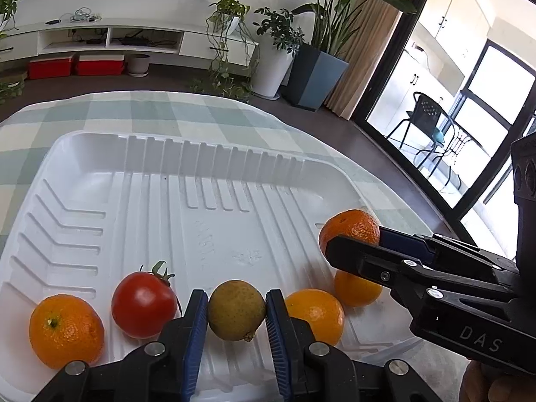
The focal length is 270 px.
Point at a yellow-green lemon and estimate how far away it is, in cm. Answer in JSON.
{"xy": [237, 316], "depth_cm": 10.9}
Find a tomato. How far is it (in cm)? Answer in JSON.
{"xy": [143, 310], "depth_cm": 11.7}
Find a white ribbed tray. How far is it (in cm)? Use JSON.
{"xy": [176, 196], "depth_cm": 21.7}
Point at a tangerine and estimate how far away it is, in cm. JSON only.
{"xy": [350, 229], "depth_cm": 15.1}
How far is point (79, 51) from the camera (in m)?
1.303
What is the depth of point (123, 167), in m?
0.216
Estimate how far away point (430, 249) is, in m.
0.135
